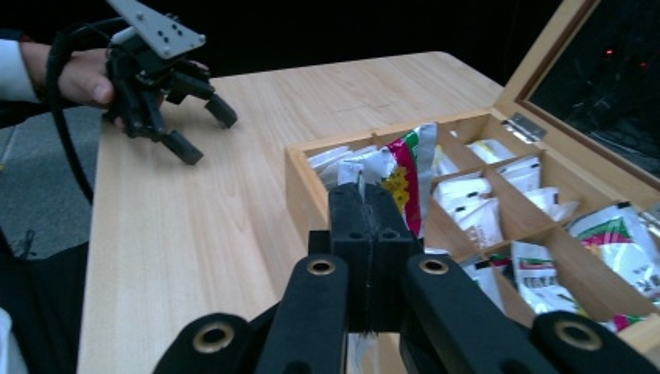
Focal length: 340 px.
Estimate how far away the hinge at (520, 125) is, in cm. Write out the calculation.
Physical size ≈ 3.6 cm
Edges: (509, 118), (540, 139)
Size in the image = √((540 − 509)² + (139 − 118)²) = 37 px
Depth = focal length × physical size ÷ size in the image = 340 × 3.6 ÷ 37 = 33.1 cm
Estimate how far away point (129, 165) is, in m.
0.366
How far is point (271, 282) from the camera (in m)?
0.273
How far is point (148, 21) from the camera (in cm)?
32.3
